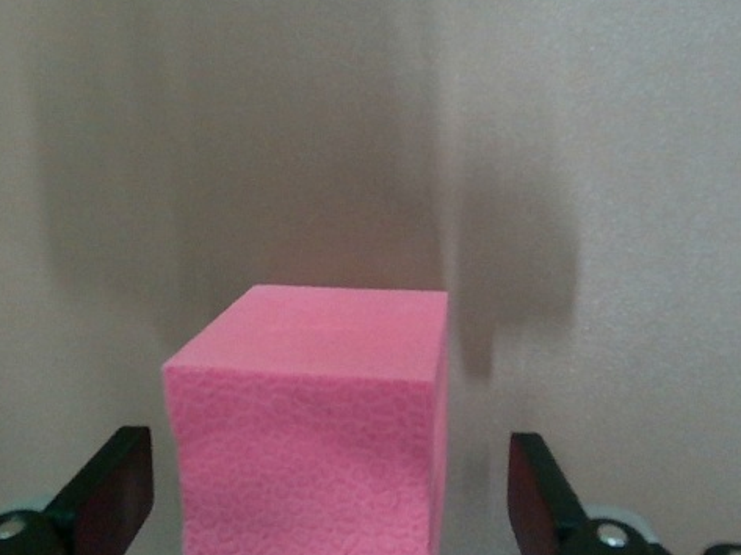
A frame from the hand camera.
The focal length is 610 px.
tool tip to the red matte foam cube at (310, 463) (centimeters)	4
